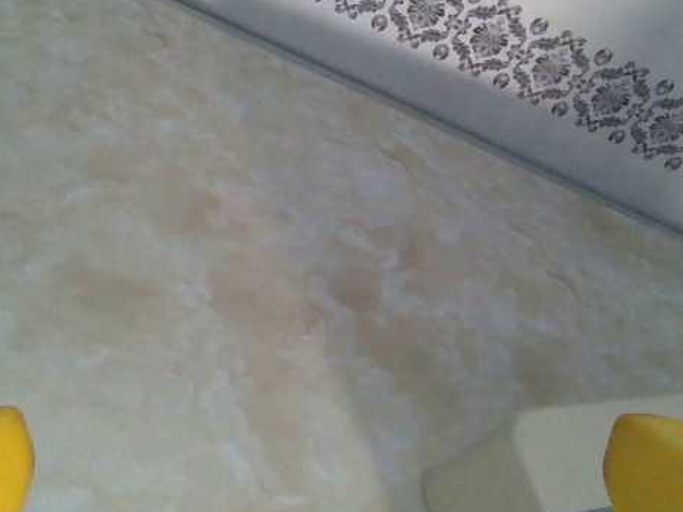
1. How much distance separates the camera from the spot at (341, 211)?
40.4 cm.
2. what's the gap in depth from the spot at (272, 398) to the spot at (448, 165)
17.3 cm.
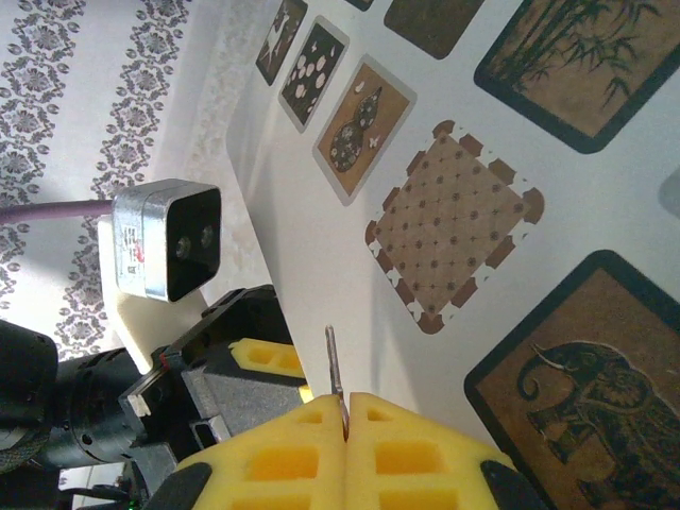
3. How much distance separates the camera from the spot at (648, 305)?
6.1 cm.
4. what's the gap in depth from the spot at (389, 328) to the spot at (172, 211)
4.3 cm.
